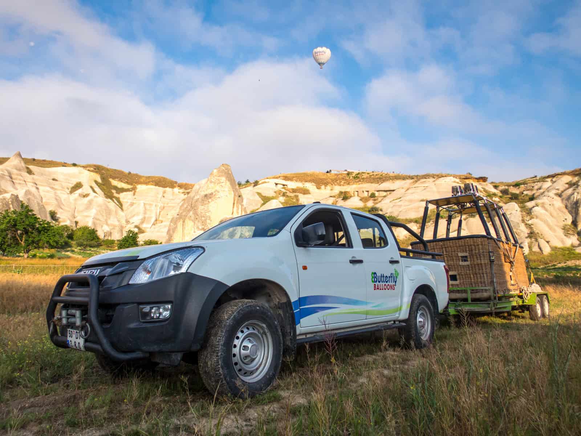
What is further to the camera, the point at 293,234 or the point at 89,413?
the point at 293,234

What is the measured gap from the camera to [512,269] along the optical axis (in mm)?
8984

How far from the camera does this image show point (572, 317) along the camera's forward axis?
7750mm

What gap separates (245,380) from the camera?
3.60 metres

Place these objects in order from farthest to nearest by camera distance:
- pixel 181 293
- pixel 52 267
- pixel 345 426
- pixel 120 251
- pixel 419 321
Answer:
pixel 52 267 → pixel 419 321 → pixel 120 251 → pixel 181 293 → pixel 345 426

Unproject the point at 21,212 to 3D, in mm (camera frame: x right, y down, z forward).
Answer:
(-27675, -579, 42219)

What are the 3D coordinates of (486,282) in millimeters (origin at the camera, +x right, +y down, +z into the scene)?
(3951, 1307, 8273)

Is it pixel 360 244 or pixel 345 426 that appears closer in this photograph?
pixel 345 426

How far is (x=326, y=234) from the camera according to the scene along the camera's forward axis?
520 cm

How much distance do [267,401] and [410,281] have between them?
130 inches

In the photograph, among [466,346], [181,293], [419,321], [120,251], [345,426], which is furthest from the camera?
[419,321]

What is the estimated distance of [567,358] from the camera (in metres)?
3.29

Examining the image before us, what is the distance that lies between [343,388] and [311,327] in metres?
0.78

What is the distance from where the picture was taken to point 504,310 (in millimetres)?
8359

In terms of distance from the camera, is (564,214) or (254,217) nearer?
(254,217)

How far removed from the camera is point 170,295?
10.9ft

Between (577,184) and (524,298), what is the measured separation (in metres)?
51.9

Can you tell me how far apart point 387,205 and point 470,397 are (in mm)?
55678

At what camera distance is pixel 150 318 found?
3.33m

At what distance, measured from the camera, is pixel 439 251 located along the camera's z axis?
909 cm

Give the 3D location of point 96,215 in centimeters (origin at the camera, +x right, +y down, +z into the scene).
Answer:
(-2950, -36, 6234)

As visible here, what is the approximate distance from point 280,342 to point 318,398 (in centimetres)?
86

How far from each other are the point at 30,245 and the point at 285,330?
45960mm
